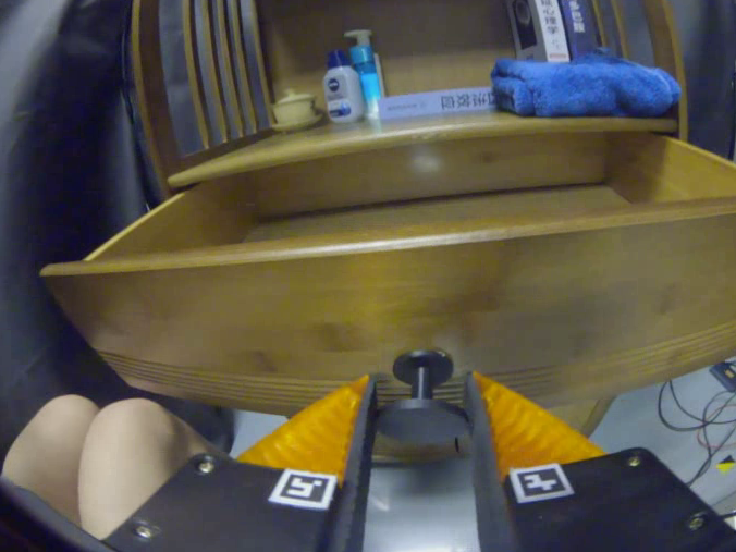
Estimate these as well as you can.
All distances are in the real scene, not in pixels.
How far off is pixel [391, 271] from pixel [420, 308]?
About 0.022 m.
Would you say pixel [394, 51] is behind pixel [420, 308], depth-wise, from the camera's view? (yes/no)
Yes.
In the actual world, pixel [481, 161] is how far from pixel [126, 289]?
About 0.385 m.
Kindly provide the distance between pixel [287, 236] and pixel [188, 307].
About 0.270 m.
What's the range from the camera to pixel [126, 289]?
About 0.166 m.
